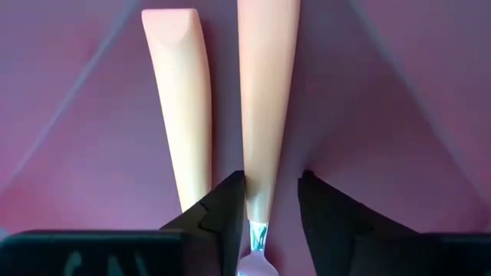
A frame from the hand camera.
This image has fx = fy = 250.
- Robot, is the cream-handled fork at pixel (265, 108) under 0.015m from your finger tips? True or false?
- false
